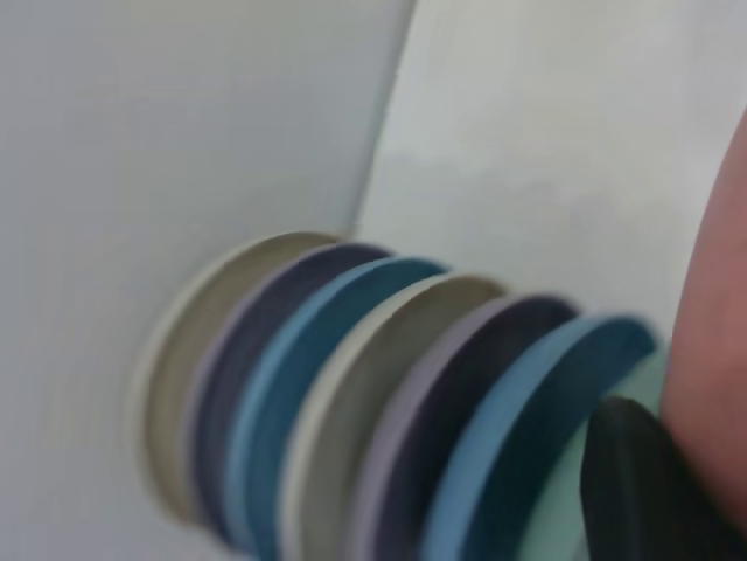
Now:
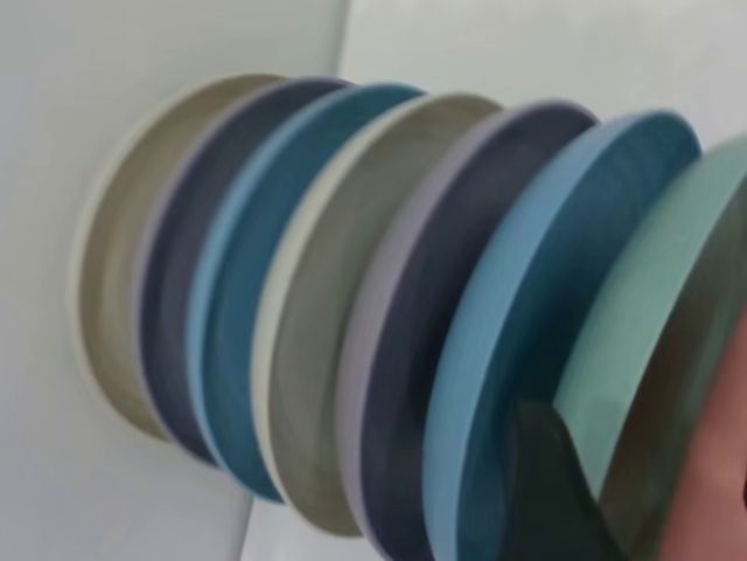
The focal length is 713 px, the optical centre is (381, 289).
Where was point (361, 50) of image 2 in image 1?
[381, 189]
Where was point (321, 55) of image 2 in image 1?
[346, 191]
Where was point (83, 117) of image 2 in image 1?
[144, 255]
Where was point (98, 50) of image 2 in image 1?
[160, 200]
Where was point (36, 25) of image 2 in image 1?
[112, 182]
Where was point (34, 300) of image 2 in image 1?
[90, 408]
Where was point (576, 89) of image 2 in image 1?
[562, 245]
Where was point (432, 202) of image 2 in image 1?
[426, 388]
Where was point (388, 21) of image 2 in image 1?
[405, 167]
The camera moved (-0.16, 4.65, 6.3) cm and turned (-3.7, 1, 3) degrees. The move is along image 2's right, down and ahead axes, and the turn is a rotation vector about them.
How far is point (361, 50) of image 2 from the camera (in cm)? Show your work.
Match in image 1: (381, 189)
Lens distortion: small
With the camera's turn undone = (381, 189) rotated by (3.7, -1, -3) degrees = (362, 142)
Parallax in y = 142 − 50 = 92 px
Pixels from centre = 142 − 289 = -147 px
Depth = (focal length × move down − pixels from centre × move ahead) / parallax = (713 × 4.65 − (-147) × 6.3) / 92 = (3315.45 − (-926.1)) / 92 = 4241.55 / 92 = 46.1 cm
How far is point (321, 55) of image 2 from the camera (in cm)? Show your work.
Match in image 1: (346, 191)
Lens distortion: small
With the camera's turn undone = (346, 191) rotated by (3.7, -1, -3) degrees = (327, 146)
Parallax in y = 146 − 55 = 91 px
Pixels from centre = 146 − 289 = -143 px
Depth = (focal length × move down − pixels from centre × move ahead) / parallax = (713 × 4.65 − (-143) × 6.3) / 91 = (3315.45 − (-900.9)) / 91 = 4216.35 / 91 = 46.3 cm
